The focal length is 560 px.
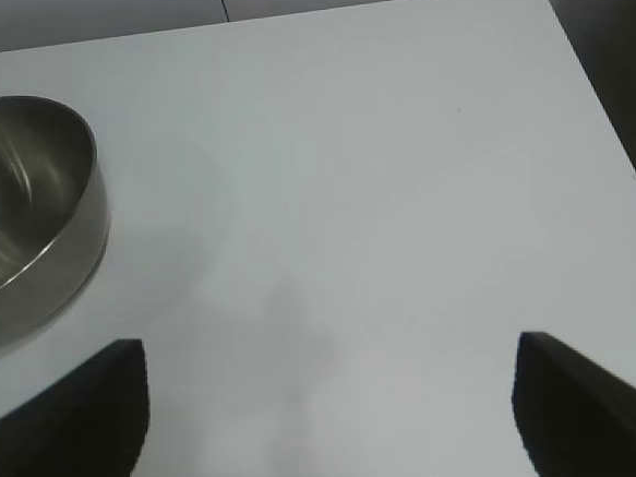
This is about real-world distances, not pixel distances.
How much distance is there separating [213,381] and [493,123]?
1.026 feet

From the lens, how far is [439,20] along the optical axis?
587 mm

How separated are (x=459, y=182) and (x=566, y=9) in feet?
1.13

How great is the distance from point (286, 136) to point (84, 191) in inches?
7.57

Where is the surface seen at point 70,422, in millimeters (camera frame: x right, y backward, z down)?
(-39, -89, 29)

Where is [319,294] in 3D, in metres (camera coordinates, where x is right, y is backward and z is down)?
(0.001, -0.400, 0.040)

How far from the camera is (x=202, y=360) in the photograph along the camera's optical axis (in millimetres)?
378

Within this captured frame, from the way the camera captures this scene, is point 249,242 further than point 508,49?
No

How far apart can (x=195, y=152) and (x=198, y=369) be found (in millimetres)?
218

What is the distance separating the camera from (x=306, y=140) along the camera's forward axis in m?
0.50

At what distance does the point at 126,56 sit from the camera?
62.3cm

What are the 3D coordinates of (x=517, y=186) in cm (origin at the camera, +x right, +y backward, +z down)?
(15.5, -43.6, -4.1)

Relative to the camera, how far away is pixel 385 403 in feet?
1.13

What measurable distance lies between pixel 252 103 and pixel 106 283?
22.3cm

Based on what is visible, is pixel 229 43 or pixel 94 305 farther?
pixel 229 43

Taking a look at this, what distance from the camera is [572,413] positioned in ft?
0.32

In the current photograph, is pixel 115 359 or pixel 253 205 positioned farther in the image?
pixel 253 205

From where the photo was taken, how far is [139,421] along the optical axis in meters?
0.12

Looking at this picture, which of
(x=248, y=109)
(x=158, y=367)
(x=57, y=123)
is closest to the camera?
(x=158, y=367)

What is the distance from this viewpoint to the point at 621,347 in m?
0.35

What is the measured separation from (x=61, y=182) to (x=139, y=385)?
411mm

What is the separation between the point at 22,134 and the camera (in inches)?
18.58

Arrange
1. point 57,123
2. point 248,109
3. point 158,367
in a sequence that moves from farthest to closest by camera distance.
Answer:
1. point 248,109
2. point 57,123
3. point 158,367
